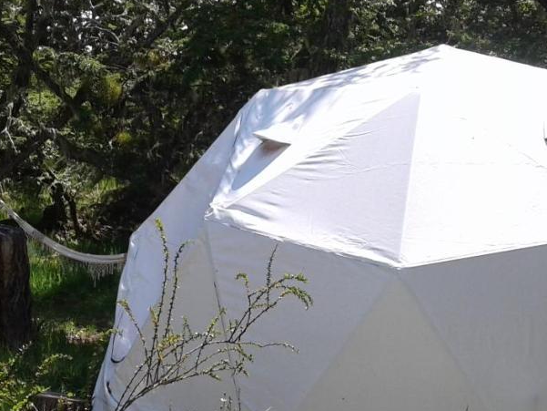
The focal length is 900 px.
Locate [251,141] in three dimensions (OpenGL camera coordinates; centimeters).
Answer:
(-15, 45, -629)

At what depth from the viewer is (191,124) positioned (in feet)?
32.4

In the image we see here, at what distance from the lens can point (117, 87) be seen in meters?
8.98

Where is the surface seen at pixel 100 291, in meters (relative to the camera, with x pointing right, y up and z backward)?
(-1.84, -0.91, -9.49)

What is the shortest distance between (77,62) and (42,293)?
7.98 ft

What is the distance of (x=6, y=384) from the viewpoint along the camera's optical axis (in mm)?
4082

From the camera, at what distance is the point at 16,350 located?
718 cm

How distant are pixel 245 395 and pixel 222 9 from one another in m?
5.28

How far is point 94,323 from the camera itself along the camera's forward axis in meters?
8.47

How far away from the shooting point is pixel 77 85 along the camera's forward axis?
9488mm

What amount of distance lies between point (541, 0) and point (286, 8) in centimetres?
275

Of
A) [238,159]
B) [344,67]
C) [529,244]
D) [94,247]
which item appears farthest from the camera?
[94,247]

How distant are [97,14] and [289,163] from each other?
5725 mm

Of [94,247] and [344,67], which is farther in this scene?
[94,247]

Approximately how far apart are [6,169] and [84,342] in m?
3.14

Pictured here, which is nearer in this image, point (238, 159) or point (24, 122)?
point (238, 159)

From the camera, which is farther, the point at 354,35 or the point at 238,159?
the point at 354,35

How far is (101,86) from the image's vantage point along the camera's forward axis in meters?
9.00

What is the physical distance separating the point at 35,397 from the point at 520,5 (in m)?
7.08

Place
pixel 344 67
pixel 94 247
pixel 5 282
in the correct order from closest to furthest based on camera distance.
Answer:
pixel 5 282 < pixel 344 67 < pixel 94 247

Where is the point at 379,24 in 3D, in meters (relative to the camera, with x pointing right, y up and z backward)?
(1.24, 2.12, -10.56)

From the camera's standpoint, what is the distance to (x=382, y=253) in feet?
16.1

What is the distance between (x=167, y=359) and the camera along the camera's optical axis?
18.1 ft
